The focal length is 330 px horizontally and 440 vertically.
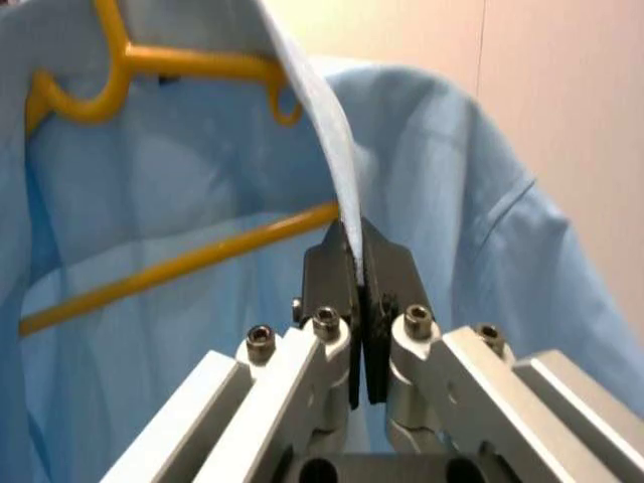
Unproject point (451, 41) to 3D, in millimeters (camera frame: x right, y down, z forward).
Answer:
(263, -302, 645)

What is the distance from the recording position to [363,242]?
121mm

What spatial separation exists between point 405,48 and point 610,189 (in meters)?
0.421

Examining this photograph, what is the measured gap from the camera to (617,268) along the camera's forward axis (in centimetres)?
46.9

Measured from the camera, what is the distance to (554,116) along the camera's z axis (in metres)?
0.532

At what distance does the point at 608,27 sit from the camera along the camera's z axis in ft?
1.640

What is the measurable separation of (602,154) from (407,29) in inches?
15.97

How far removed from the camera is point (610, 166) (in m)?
0.485

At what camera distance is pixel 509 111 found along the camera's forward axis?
0.572 m

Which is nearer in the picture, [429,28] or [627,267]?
[627,267]

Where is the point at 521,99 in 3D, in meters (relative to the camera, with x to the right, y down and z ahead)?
(0.353, -0.189, 0.563)

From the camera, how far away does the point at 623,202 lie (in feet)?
1.549

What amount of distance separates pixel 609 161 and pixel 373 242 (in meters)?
0.563

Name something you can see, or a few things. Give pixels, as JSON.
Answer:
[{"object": "yellow hanger bar", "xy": [181, 263]}]

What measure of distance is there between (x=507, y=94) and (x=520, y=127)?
53mm

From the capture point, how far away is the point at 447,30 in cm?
65.1
